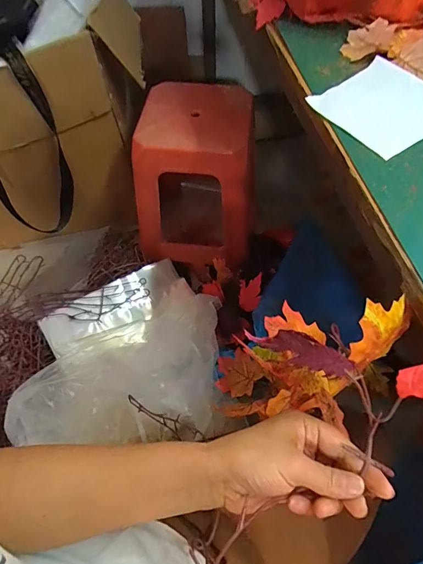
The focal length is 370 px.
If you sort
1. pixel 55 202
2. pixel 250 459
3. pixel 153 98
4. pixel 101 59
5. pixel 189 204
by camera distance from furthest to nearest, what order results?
pixel 189 204 → pixel 55 202 → pixel 153 98 → pixel 101 59 → pixel 250 459

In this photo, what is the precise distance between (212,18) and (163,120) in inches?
21.11

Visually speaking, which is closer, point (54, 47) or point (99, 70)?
point (54, 47)

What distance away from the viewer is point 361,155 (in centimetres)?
43.1

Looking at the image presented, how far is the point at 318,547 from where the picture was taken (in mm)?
386

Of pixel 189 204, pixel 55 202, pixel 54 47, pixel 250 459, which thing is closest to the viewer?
pixel 250 459

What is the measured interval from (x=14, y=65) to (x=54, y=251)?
675 millimetres

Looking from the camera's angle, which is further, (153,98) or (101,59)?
(153,98)

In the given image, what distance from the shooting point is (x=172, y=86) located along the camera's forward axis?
3.114 feet

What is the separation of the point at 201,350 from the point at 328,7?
2.073ft

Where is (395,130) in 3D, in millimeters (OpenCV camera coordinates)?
(222, -182, 447)

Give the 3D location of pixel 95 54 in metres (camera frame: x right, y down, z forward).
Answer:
(-0.254, -0.500, 0.819)

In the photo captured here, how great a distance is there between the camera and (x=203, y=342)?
2.567 feet

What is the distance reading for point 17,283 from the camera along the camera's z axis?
3.703ft

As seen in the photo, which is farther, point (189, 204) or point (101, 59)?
point (189, 204)

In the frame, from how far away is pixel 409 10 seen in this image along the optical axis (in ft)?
1.831

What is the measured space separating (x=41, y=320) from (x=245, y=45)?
113.8 cm

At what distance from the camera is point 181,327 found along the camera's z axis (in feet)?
2.671

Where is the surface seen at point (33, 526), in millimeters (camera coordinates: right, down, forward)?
(-139, 191, 291)

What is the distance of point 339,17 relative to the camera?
582 millimetres

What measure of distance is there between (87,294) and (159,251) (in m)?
0.244

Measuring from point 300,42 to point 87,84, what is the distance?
586 millimetres

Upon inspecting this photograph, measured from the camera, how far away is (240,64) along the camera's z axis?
1.372 m
